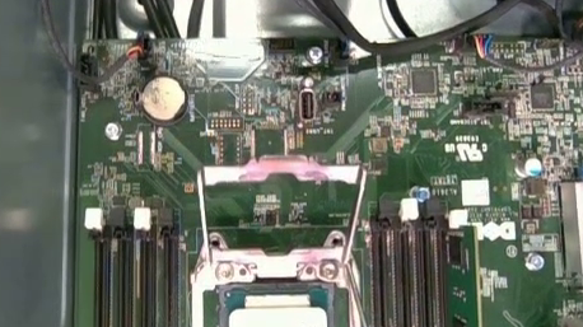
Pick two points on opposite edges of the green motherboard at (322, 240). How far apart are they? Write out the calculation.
Physical size ≈ 22.7 cm
Opposite edges: (77, 233), (567, 248)
Size in pixels = sqrt((567 - 77)^2 + (248 - 233)^2) = 490 px
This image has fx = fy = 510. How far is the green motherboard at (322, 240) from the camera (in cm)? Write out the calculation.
Depth = focal length * physical size / size in pixels = 510 * 22.7 / 490 = 23.6 cm
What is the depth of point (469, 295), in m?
0.206
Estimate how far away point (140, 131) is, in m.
0.235
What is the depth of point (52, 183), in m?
0.210
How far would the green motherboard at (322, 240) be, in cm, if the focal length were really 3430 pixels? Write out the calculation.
Depth = focal length * physical size / size in pixels = 3430 * 22.7 / 490 = 158.9 cm
